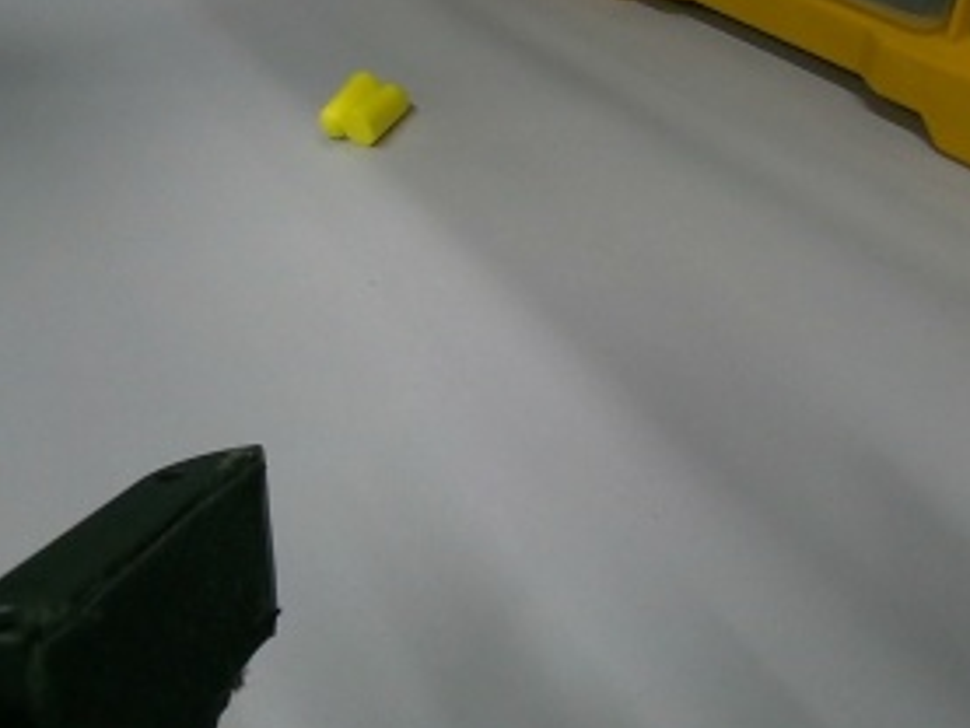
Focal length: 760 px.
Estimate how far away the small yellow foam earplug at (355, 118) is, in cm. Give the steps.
Actual size ~ 2.4 cm
Edge pixels: (336, 138), (388, 86)
Apparent size = sqrt((388 - 336)**2 + (138 - 86)**2) = 74 px
Distance = focal length * actual size / apparent size = 760 * 2.4 / 74 = 24.6 cm
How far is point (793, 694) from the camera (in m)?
0.131
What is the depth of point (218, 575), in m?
0.074
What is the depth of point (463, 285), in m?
0.204
